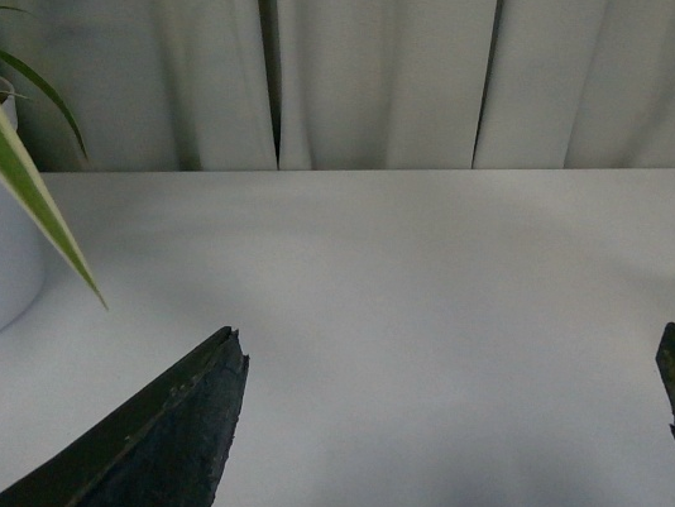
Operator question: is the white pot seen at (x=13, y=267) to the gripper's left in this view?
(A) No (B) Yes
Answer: (B) Yes
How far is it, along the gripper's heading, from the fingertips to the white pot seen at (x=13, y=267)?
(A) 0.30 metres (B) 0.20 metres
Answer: (B) 0.20 metres
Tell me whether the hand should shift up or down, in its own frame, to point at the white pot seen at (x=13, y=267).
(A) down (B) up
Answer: (A) down
